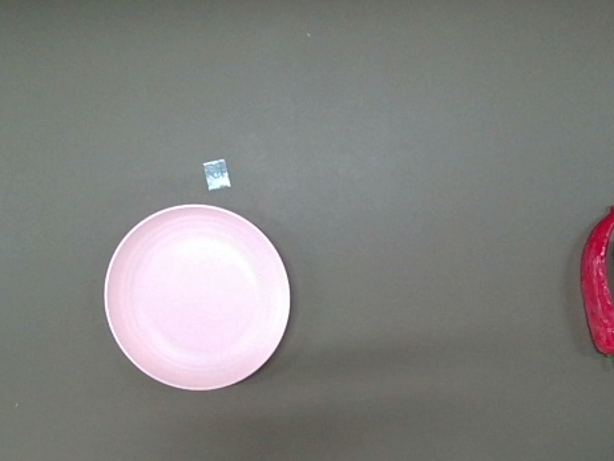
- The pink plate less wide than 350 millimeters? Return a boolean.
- true
